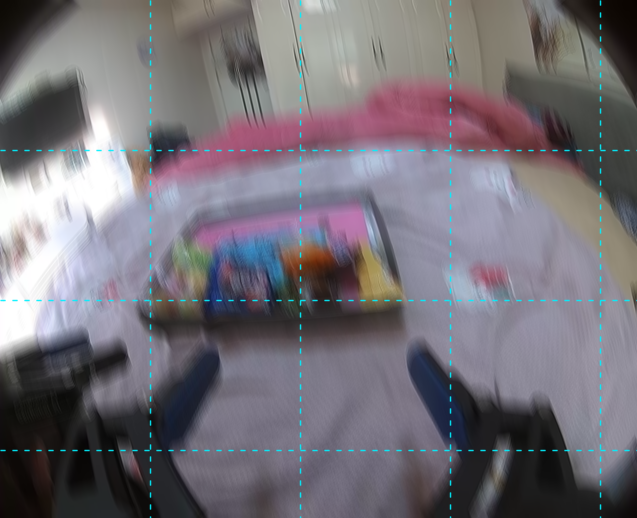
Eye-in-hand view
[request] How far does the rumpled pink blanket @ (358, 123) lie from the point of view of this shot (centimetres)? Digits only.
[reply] 66.7
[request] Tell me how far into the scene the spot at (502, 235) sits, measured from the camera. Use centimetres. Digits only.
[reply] 26.5
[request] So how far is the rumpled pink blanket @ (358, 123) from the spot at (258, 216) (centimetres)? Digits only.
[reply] 53.5
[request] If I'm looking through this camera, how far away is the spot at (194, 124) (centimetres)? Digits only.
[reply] 228.0
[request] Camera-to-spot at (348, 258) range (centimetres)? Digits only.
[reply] 24.1
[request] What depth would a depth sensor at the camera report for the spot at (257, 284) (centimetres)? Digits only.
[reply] 22.9
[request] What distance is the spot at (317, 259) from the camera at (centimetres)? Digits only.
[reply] 22.9
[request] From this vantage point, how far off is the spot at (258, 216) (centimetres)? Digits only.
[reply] 39.3
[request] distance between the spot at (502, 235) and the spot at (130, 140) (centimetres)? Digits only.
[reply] 249.8
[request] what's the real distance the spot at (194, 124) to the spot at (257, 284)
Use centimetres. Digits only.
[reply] 312.7
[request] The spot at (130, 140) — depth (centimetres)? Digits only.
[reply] 142.0
